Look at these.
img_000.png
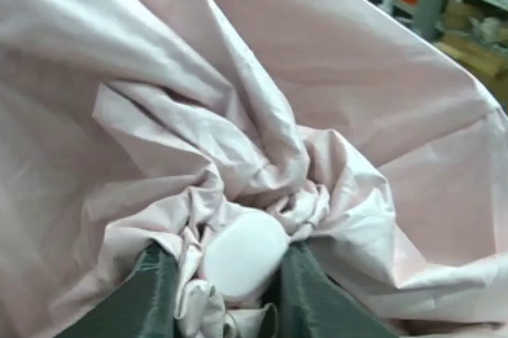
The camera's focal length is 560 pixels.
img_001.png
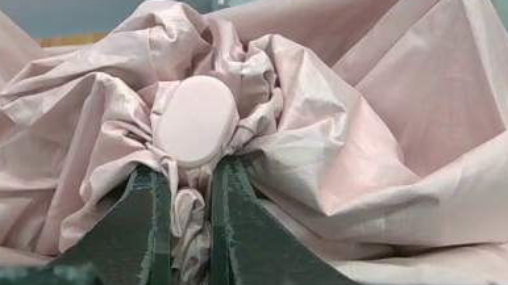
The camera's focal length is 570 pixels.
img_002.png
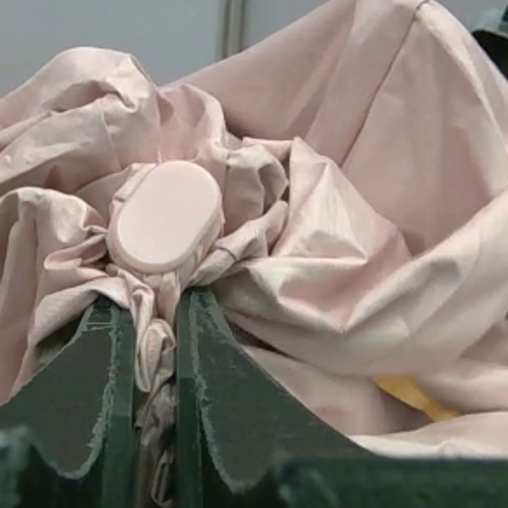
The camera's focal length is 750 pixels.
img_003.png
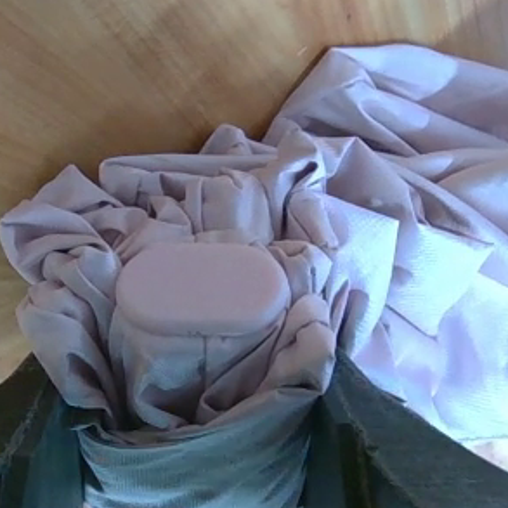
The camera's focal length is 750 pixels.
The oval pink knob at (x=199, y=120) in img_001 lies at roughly 12.6 cm from the camera.
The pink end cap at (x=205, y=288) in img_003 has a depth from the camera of 10.6 cm.
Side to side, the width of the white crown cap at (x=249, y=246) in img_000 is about 1.5 cm.
